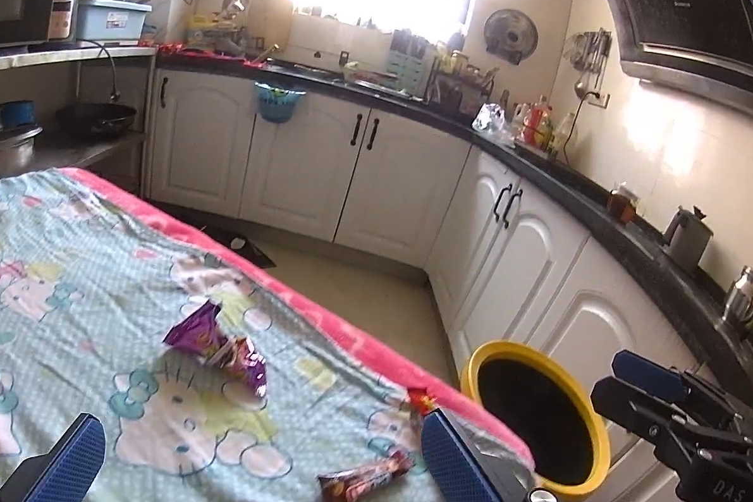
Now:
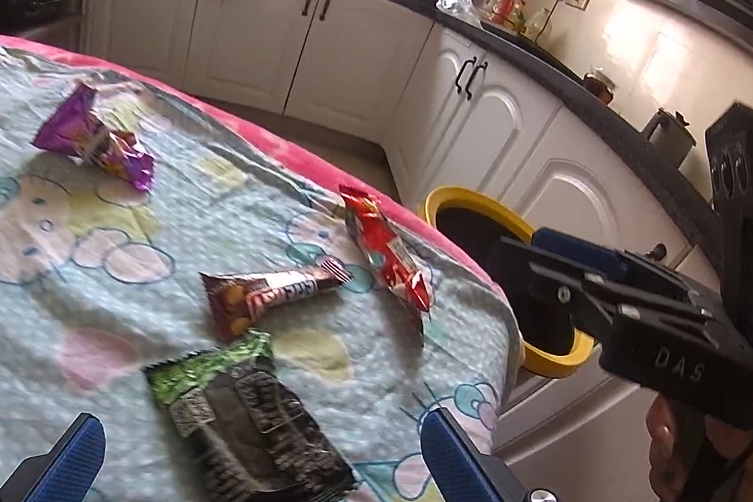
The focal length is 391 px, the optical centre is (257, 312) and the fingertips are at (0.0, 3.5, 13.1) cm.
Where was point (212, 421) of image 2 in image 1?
out of view
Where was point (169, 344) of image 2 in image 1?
out of view
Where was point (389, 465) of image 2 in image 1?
out of view
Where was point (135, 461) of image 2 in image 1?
out of view
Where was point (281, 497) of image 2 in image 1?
out of view
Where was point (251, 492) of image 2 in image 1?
out of view
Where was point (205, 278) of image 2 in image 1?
[319, 478]
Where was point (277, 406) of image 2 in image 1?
out of view
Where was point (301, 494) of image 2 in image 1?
out of view
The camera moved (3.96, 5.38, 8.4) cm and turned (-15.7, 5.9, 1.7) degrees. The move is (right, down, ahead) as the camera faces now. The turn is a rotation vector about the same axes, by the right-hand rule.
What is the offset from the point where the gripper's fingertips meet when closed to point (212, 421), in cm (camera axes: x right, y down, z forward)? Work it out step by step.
In image 1: out of view, so can't triangulate
Depth ≈ 13.0 cm
Right of the camera = (x - centre x) × depth / focal length = (212 - 257) × 13.0 / 391 = -1.5 cm
Down from the camera = (y - centre y) × depth / focal length = (421 - 312) × 13.0 / 391 = 3.6 cm
From the fingertips = (right, down, depth) - fingertips = (-1.5, 3.6, 13.0) - (0.0, 3.5, 13.1) = (-1.5, 0.1, -0.1) cm
Between the fingers? yes
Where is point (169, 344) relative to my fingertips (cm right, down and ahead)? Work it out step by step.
In image 1: out of view, so can't triangulate
Depth ≈ 15.8 cm
Right of the camera = (x - centre x) × depth / focal length = (169 - 257) × 15.8 / 391 = -3.6 cm
Down from the camera = (y - centre y) × depth / focal length = (344 - 312) × 15.8 / 391 = 1.3 cm
From the fingertips = (right, down, depth) - fingertips = (-3.6, 1.3, 15.8) - (0.0, 3.5, 13.1) = (-3.6, -2.2, 2.7) cm
Between the fingers? no
